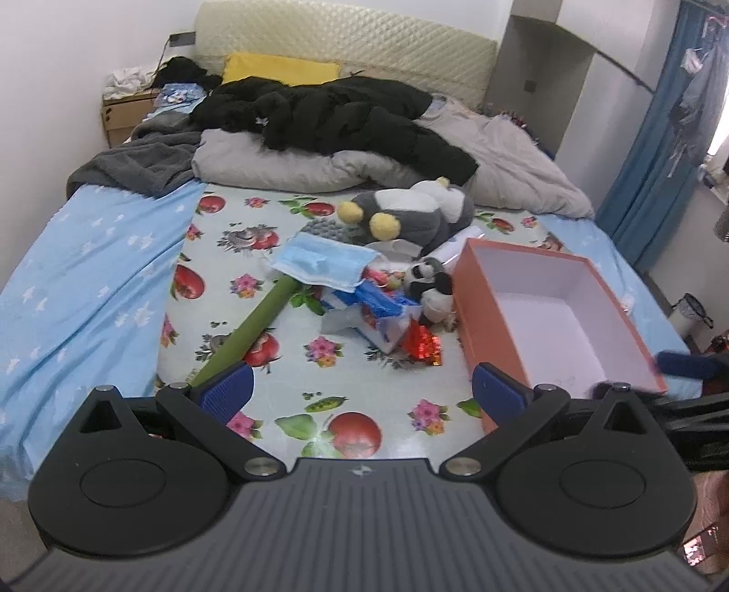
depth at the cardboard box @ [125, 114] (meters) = 1.294
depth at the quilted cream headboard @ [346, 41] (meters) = 1.596
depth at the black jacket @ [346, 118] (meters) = 0.809
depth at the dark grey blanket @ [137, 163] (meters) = 0.731
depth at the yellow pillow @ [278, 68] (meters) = 1.520
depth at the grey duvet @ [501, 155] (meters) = 1.114
